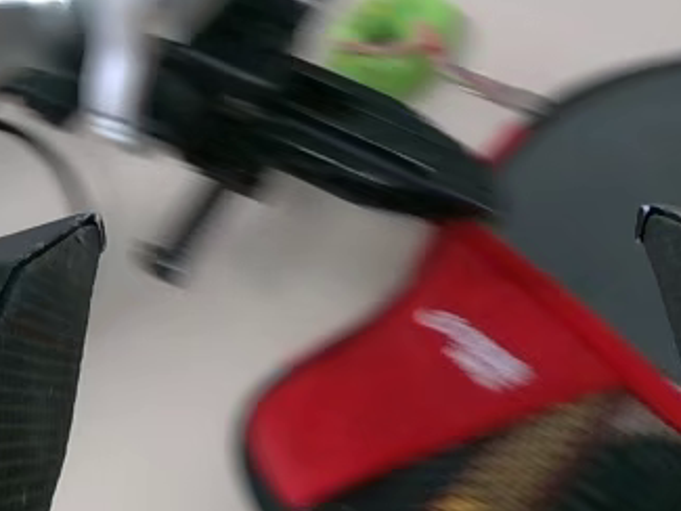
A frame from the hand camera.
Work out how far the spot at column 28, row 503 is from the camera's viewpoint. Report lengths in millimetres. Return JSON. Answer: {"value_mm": 80}
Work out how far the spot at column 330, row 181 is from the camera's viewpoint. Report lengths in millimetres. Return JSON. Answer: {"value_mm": 238}
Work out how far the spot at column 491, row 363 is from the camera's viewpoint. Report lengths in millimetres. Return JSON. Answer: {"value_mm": 272}
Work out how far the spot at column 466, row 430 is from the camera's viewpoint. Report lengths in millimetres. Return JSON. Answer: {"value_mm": 262}
